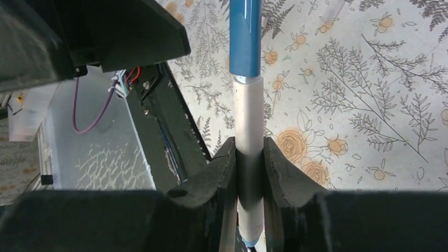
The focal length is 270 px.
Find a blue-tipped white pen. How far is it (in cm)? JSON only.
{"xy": [245, 1], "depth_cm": 9.5}
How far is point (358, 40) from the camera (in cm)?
28.1
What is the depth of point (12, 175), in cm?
184.7
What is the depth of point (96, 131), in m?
0.601
